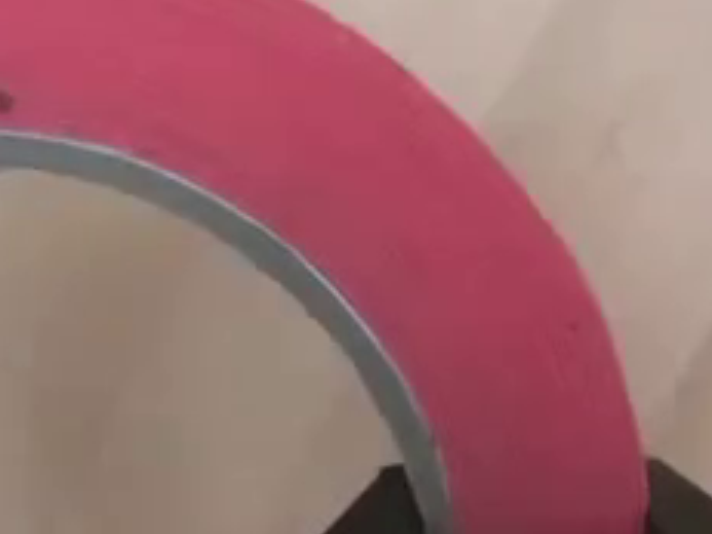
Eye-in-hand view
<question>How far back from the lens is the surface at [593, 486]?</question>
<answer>About 84 mm.</answer>
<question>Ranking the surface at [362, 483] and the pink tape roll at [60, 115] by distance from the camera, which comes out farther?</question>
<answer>The more distant is the surface at [362, 483].</answer>
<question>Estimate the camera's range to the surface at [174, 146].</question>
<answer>Close to 84 mm.</answer>
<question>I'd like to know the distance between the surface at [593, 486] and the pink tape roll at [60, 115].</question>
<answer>About 54 mm, straight-line.</answer>
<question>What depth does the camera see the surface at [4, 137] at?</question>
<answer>The surface at [4, 137] sits about 85 mm away.</answer>
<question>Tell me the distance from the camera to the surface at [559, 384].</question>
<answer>Roughly 84 mm.</answer>
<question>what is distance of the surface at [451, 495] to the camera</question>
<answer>It's about 85 mm away.</answer>
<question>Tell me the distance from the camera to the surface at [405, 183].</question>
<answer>83 mm, roughly.</answer>
